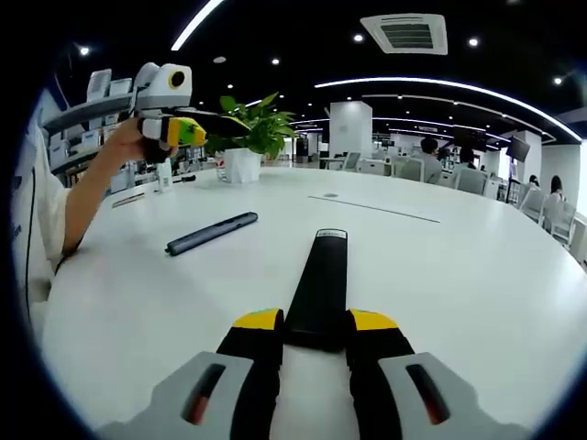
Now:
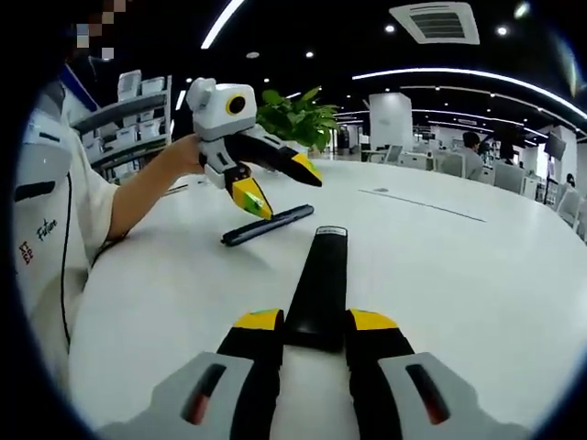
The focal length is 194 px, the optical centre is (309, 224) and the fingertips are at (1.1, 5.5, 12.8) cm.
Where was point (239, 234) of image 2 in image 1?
[184, 242]
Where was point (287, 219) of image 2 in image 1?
[230, 227]
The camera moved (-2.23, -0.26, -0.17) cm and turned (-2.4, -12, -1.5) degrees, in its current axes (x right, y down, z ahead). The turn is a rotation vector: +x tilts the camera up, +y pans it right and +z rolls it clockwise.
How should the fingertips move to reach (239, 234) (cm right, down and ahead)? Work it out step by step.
Match in image 1: (184, 242)
Lens distortion: too large to triangulate
Depth by eye ≈ 23.0 cm
Right of the camera ≈ -8.7 cm
Down from the camera ≈ 1.2 cm
Offset = (right, down, depth) - fingertips = (-8.7, 1.2, 23.0) - (1.1, 5.5, 12.8) = (-9.8, -4.3, 10.2) cm
Between the fingers? no
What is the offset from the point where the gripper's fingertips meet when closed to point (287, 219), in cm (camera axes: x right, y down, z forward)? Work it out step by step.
Match in image 1: (230, 227)
Lens distortion: too large to triangulate
Depth by eye ≈ 27.6 cm
Right of the camera = (x - centre x) * depth / focal length = (287 - 309) * 27.6 / 194 = -3.1 cm
Down from the camera = (y - centre y) * depth / focal length = (219 - 224) * 27.6 / 194 = -0.7 cm
Offset = (right, down, depth) - fingertips = (-3.1, -0.7, 27.6) - (1.1, 5.5, 12.8) = (-4.2, -6.2, 14.8) cm
Between the fingers? no
